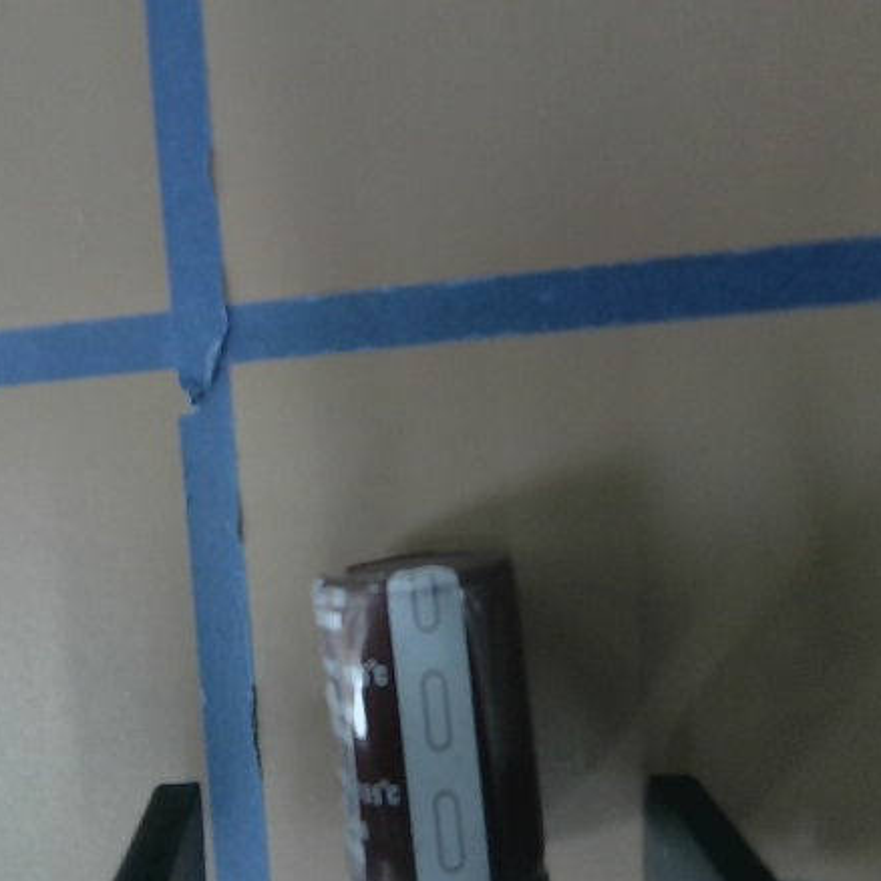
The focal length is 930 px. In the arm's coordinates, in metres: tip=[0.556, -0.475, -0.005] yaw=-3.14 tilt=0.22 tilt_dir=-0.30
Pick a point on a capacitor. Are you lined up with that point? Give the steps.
Capacitor: at (425, 747)
Where the gripper would land: (419, 820)
Error right in the image ≈ 0.006 m
Error up in the image ≈ 0.024 m
Image right, in the arm's axes = (cos(yaw), sin(yaw)) = (cos(-3.14), sin(-3.14)) = (-1.000, -0.002)
Image up, in the arm's axes = (-sin(yaw), cos(yaw)) = (0.002, -1.000)
Move = error right × image right + error up × image up = 0.006 × (-1.000, -0.002) + 0.024 × (0.002, -1.000) = (-0.006, -0.024) m
Goal = tip + move = (0.556, -0.475) + (-0.006, -0.024) = (0.550, -0.499) m
Distance to move = √((-0.006)² + (-0.024)²) = 0.025 m
Lined up (within 0.02 m)? 0.025 ≥ 0.02, so no
